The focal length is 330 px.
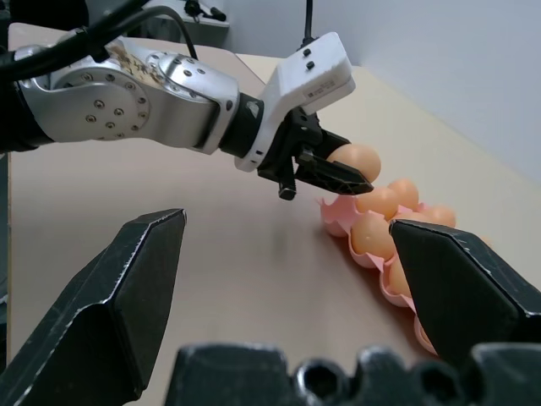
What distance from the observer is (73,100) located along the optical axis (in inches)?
7.76

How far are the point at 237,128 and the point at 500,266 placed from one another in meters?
0.20

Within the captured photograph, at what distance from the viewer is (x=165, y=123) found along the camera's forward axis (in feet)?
0.76

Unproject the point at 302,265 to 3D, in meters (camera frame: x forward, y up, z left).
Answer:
(0.288, -0.054, -0.031)

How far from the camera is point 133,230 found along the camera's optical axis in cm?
7.2

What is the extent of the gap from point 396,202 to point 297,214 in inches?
3.91

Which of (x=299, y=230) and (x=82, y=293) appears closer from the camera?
(x=82, y=293)

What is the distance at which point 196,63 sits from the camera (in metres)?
0.24

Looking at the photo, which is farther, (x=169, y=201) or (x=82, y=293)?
(x=169, y=201)

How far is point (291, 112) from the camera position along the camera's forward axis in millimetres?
242

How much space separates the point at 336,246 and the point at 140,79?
21.5 centimetres

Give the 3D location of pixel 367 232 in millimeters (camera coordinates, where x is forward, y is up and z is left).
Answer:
(294, -26, -88)

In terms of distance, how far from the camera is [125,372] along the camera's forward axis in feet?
0.21

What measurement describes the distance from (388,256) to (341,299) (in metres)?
0.06

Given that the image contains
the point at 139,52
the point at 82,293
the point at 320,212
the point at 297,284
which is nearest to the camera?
the point at 82,293

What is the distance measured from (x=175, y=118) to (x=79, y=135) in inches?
2.50

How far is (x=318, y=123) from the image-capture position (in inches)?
10.48

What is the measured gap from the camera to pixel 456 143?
605 mm

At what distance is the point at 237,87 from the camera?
0.798ft

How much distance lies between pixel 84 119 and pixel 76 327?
0.623ft

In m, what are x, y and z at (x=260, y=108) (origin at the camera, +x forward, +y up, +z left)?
(0.250, 0.070, 0.004)

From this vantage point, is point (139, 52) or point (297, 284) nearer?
point (139, 52)

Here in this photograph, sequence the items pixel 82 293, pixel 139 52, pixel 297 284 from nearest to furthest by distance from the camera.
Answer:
pixel 82 293 < pixel 139 52 < pixel 297 284
